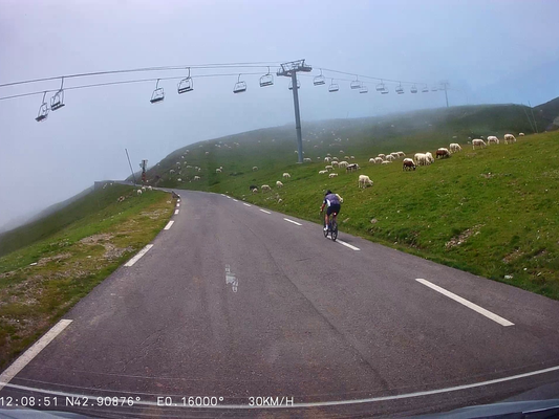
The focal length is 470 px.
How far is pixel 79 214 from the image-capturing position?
60.2 meters

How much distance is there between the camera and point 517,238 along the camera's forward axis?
39.9 ft

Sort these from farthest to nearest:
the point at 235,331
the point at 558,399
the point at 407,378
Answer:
1. the point at 235,331
2. the point at 407,378
3. the point at 558,399

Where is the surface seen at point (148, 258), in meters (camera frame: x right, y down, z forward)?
(-3.57, 1.33, 12.76)

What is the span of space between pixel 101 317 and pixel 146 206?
31.2 metres

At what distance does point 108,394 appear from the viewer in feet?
14.8

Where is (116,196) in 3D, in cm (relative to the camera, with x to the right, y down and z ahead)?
(-2357, -189, 6799)

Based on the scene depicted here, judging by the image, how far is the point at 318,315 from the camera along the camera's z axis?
7.06m

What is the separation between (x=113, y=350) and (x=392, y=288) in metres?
5.03

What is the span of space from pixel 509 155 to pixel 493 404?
26.8 metres

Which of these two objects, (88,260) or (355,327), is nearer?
(355,327)

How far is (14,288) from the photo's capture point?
360 inches

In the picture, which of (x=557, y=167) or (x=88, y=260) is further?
(x=557, y=167)

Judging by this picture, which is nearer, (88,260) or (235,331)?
(235,331)

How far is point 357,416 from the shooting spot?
4006 millimetres

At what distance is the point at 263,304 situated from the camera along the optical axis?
7782 millimetres

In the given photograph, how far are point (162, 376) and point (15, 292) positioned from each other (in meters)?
5.40

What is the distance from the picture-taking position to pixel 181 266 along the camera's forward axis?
11.4 m

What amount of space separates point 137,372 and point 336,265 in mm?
6706

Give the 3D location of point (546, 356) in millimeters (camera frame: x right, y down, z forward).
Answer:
(2942, 1622, 5145)

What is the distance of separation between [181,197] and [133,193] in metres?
14.8

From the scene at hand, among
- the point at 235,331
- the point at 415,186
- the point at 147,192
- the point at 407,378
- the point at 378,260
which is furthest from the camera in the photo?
the point at 147,192

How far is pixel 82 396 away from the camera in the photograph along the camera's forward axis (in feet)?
14.6
